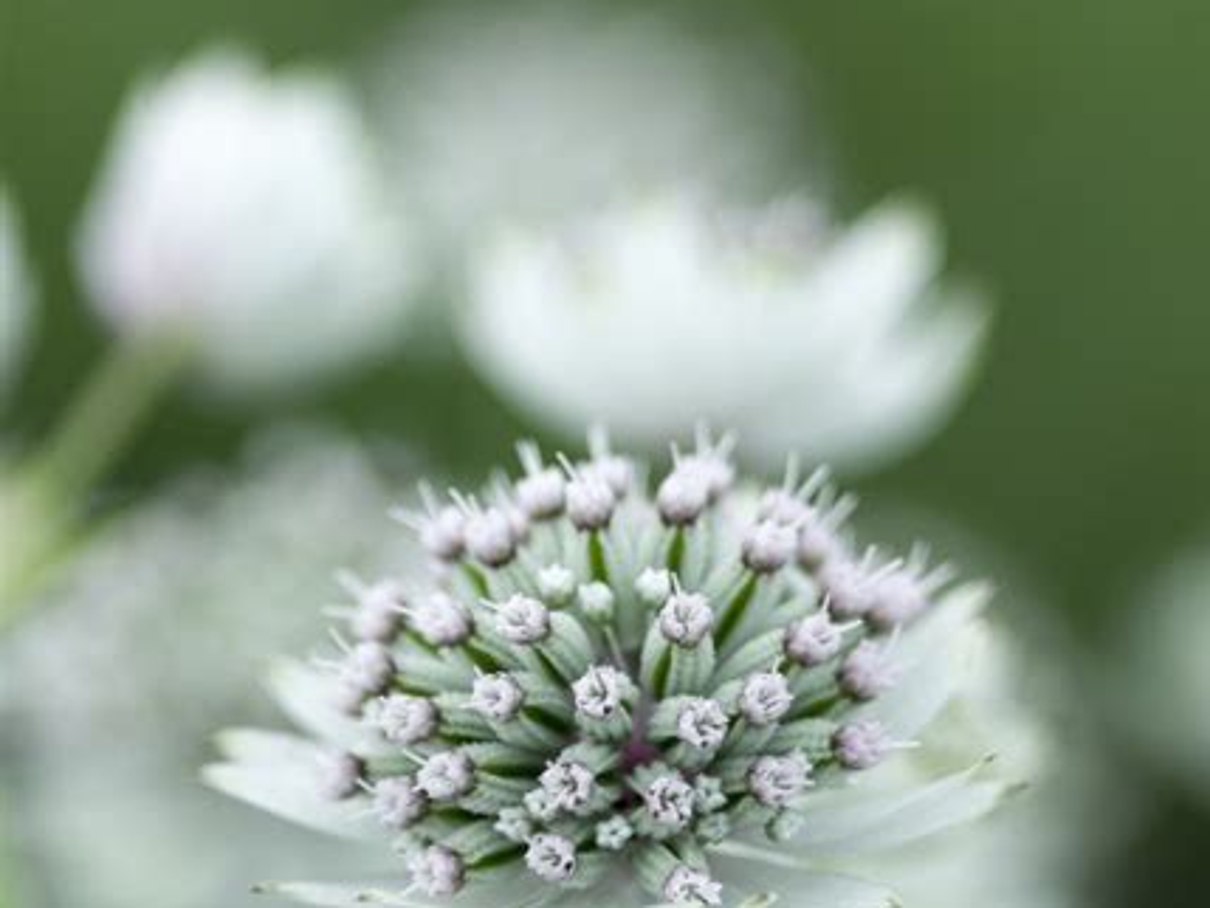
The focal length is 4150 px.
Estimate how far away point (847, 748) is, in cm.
17.3
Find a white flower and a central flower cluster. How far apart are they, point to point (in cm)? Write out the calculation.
White flower: at (627, 728), depth: about 17.2 cm
Central flower cluster: at (616, 678), depth: about 17.0 cm
Gap in the image plane: about 0.2 cm
Depth gap = 17.2 - 17.0 = 0.2 cm
Total distance = sqrt(gap in the image plane^2 + depth gap^2) = sqrt(0.2^2 + 0.2^2) = 0.3 cm
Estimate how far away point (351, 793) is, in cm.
17.5
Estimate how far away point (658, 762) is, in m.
0.173
